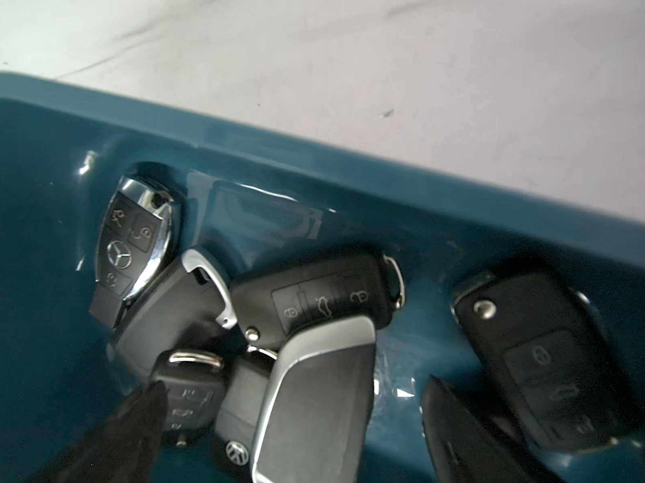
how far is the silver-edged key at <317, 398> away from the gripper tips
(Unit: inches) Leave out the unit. 0.3
